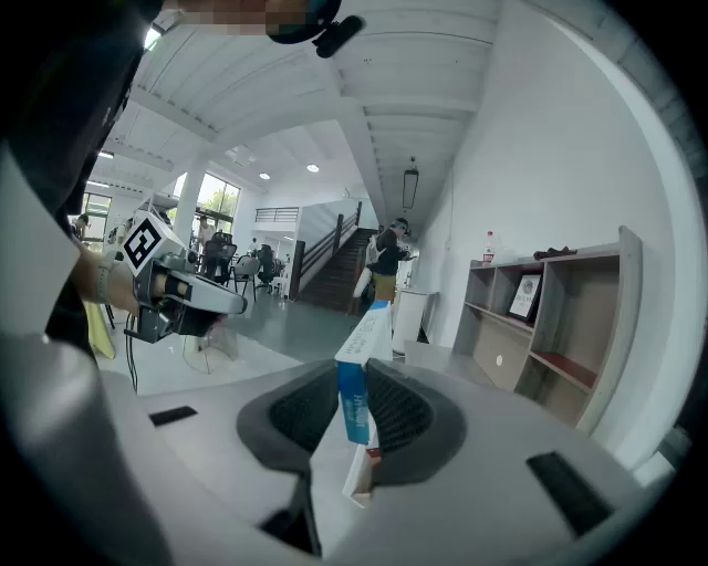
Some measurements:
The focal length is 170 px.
Tell me the distance from the viewpoint to the spot at pixel column 409, row 310. Report lengths in feet. No need to be exact. Answer: 6
From this vantage point, how far off is the spot at pixel column 270, row 192, in feet? No need to be exact. Answer: 20
How far from the camera would you say the spot at pixel column 318, row 198 is, in feet? No need to be exact. Answer: 19
How much further from the lens than the box located at column 357, row 380 is the spot at pixel column 439, row 284, in feet? No need to be exact. Answer: 6
